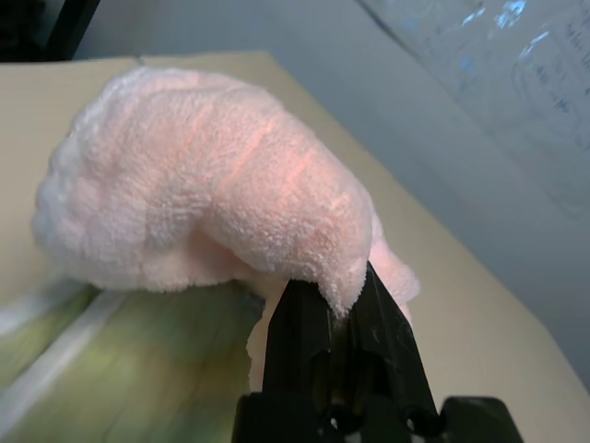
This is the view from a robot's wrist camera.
<question>What is the depth value of the spot at pixel (432, 65) in centimetres? No need to be exact.</question>
<answer>87 cm</answer>
<question>quick q: the spot at pixel (417, 43) farther from cam than the towel located at (204, 185)?</question>
<answer>yep</answer>
<question>Less than 200 cm from the camera: is that where the spot at pixel (494, 303) is?</question>
<answer>yep</answer>
<question>depth of the spot at pixel (376, 289)
Measure in centimetres. No need to be exact.</question>
<answer>10 cm</answer>
<question>Estimate the true distance between the towel located at (204, 185) and the spot at pixel (142, 38). Measure in centimetres. No need to be exact.</question>
<answer>121 cm</answer>
